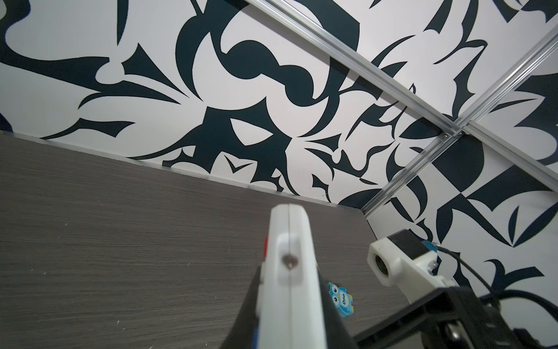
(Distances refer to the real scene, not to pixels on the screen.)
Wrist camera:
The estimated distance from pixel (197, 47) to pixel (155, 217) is 329 millimetres.
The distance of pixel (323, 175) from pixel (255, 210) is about 268 millimetres.
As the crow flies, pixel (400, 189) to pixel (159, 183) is 807 millimetres.
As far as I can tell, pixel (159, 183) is 456 millimetres from the camera.
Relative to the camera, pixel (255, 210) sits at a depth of 544 millimetres.
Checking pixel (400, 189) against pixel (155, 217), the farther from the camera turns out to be pixel (400, 189).
